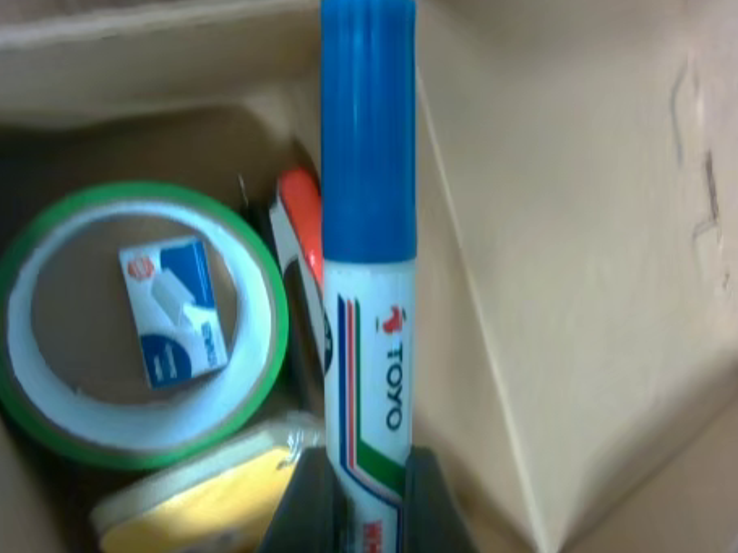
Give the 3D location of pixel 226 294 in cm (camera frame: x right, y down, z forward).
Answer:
(-5.9, 0.7, 21.8)

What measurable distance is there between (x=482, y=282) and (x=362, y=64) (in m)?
0.099

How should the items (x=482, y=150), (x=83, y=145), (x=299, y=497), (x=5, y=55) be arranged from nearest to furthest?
(x=299, y=497)
(x=5, y=55)
(x=482, y=150)
(x=83, y=145)

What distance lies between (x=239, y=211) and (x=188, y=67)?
7.6 centimetres

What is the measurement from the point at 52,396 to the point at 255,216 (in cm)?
9.6

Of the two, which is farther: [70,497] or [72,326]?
[72,326]

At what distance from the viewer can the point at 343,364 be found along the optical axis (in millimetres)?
82

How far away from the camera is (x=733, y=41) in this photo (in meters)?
0.191

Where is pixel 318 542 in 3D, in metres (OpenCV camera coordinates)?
(-0.006, 0.032, 0.062)

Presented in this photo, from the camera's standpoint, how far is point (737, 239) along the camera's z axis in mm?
212

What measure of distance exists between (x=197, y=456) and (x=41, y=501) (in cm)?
4.5

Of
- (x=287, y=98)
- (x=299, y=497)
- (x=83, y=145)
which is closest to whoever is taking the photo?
(x=299, y=497)

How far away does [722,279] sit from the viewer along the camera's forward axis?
0.219 meters

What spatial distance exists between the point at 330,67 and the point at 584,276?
13.5 cm

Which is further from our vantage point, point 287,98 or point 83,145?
point 287,98

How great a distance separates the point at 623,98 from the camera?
18.5 cm

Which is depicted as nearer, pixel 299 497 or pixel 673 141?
pixel 299 497

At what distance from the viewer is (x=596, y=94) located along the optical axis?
0.179m

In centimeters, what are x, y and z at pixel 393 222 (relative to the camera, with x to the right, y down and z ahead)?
(0.4, -0.8, 7.9)

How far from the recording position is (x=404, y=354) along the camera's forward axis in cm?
8.2

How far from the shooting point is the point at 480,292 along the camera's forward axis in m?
0.162

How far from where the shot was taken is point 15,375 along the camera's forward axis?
0.495 feet
